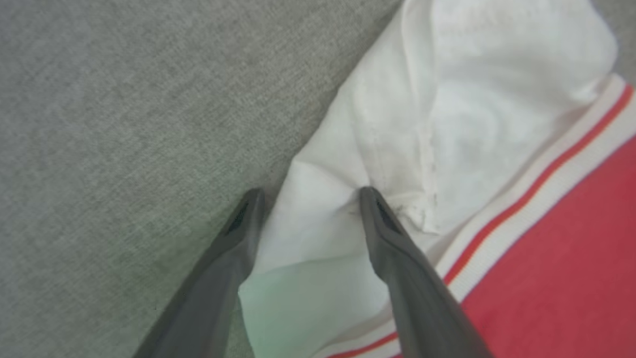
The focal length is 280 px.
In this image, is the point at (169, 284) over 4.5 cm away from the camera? Yep.
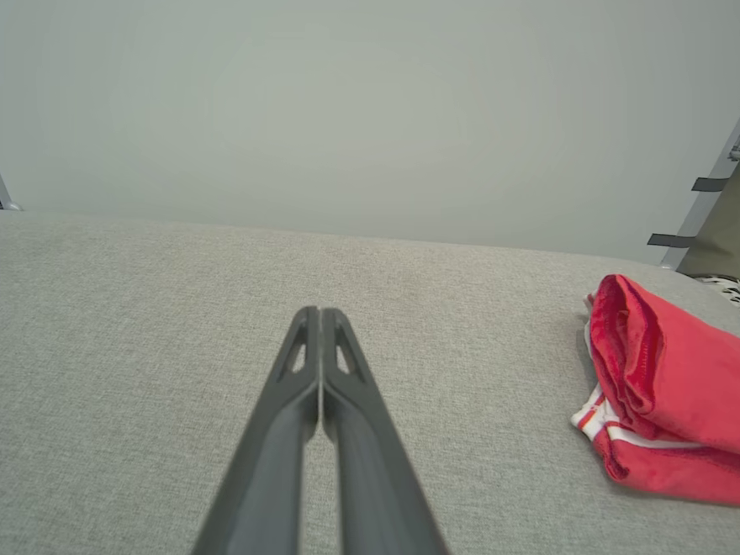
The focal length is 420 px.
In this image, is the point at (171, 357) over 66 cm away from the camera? Nope.
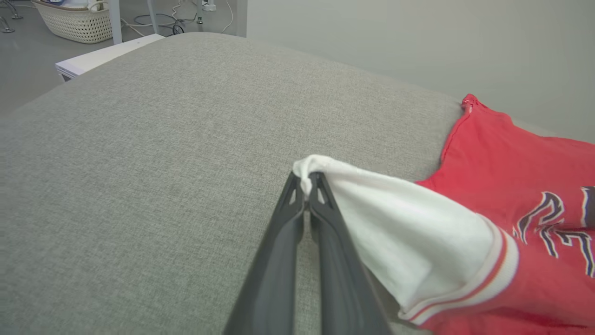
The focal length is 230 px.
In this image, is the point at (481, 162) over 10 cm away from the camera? Yep.
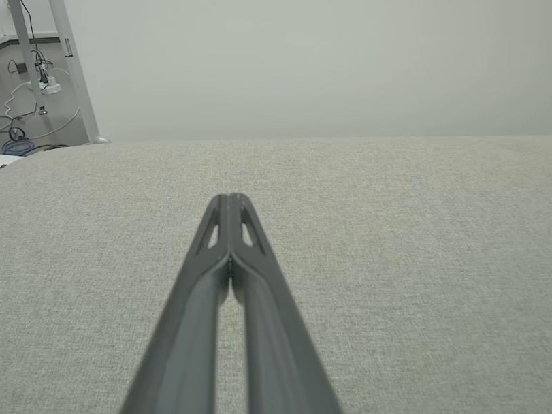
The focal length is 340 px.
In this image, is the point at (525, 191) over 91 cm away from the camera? Nope.
